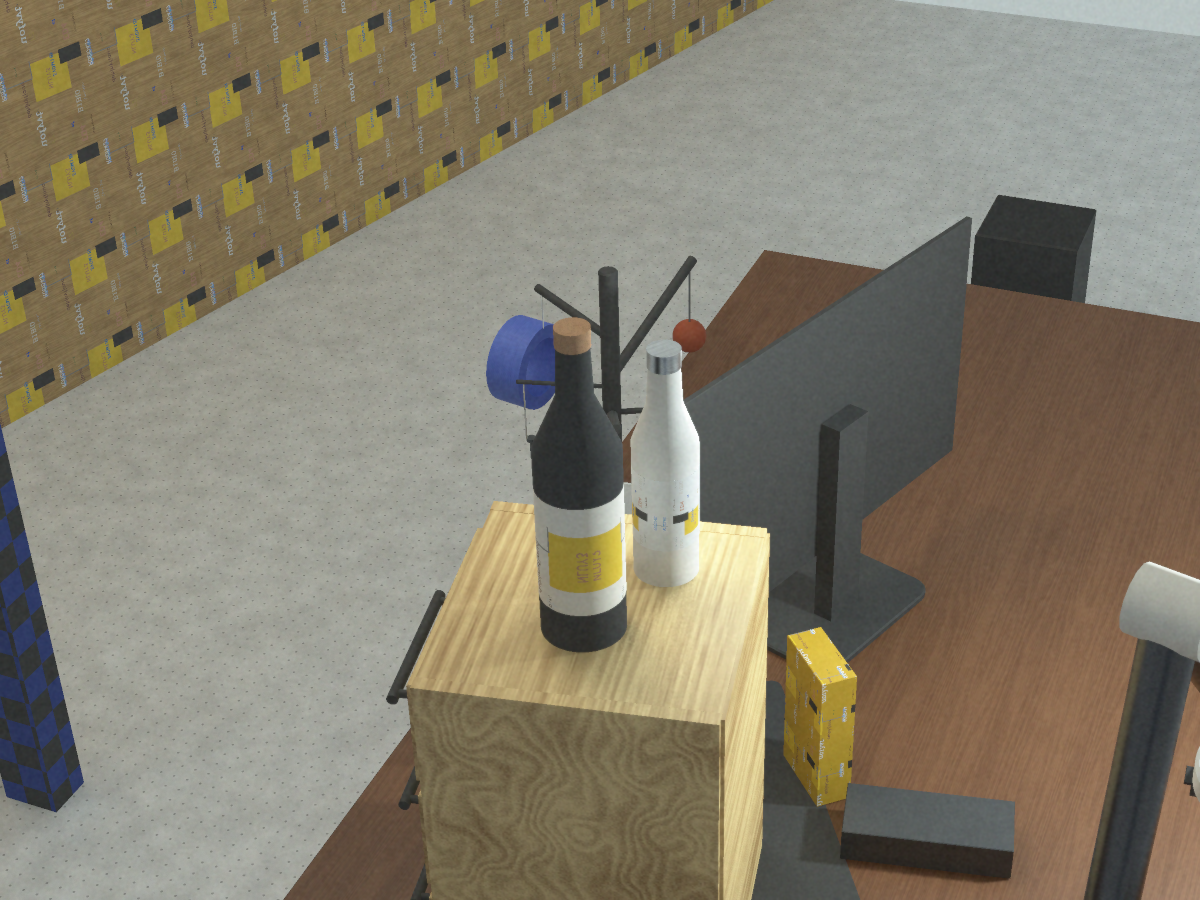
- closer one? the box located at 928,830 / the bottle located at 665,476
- the bottle
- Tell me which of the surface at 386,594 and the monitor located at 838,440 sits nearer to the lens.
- the monitor located at 838,440
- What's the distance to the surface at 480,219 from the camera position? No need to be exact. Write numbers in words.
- five hundred three centimetres
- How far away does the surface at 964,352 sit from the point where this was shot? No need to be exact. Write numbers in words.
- two hundred eighty-seven centimetres
